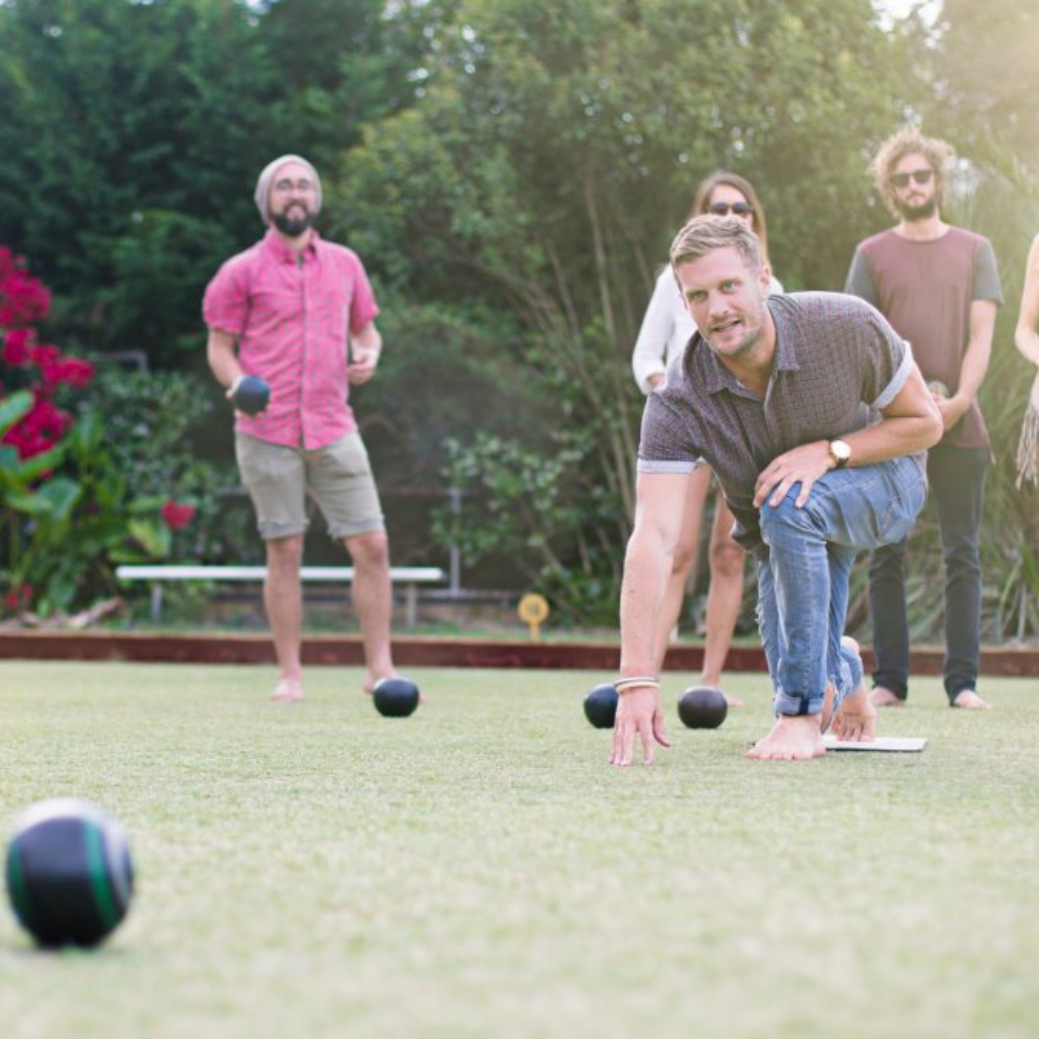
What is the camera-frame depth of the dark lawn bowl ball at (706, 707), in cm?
383.2
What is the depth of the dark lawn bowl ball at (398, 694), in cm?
423.4
